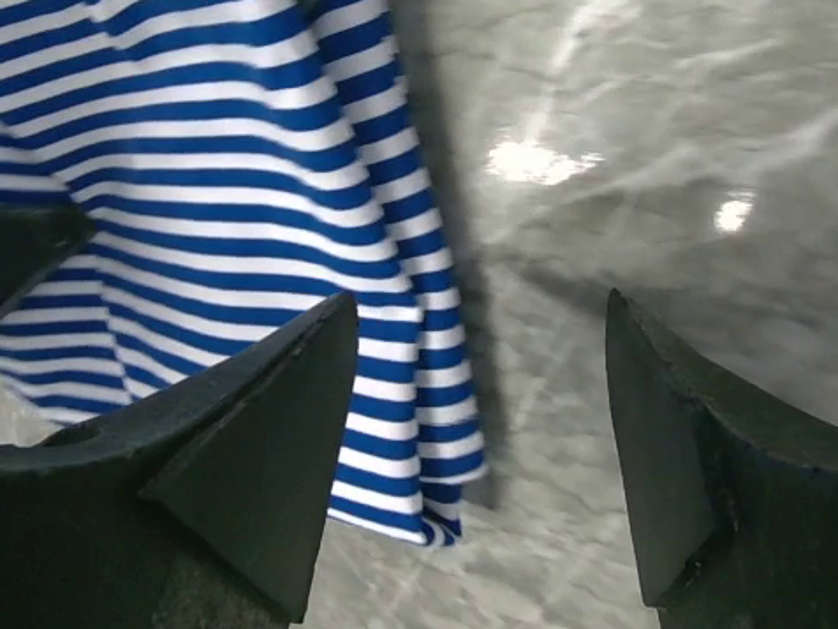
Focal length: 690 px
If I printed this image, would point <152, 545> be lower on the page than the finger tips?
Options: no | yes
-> yes
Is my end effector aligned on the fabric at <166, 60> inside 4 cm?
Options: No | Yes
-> No
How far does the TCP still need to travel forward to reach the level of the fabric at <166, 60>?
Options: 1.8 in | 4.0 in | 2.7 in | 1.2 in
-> 2.7 in
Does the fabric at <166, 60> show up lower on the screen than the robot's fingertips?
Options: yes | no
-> no
